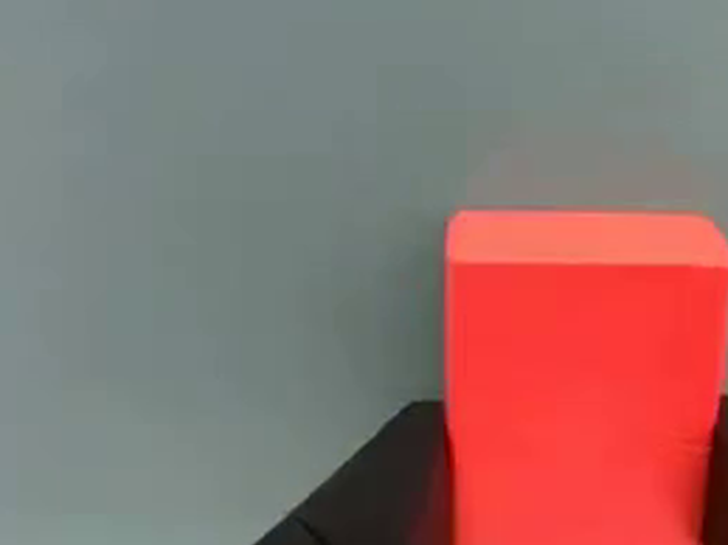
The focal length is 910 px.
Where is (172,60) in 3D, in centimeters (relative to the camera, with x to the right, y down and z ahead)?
(-2.1, -2.4, 10.7)

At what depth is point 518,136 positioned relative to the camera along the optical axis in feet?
0.34

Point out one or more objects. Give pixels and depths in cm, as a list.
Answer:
- orange block [583,456]: 9.5 cm

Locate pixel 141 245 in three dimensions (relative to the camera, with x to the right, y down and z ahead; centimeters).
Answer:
(-2.6, -0.3, 11.6)

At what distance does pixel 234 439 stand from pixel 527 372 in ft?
0.16

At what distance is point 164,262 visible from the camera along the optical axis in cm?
11.6

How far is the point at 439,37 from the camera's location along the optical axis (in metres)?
0.10

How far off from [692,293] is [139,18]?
0.07 metres

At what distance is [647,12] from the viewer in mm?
96

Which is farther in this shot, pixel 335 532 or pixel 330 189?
pixel 330 189

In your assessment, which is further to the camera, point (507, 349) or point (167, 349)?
point (167, 349)

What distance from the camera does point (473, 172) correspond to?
0.11 m

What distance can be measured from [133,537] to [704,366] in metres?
0.08

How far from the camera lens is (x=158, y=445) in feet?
0.41

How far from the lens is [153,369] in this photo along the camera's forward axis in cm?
12.2

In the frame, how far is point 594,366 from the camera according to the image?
0.298 feet

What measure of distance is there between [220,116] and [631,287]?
51 millimetres

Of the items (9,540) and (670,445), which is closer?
(670,445)
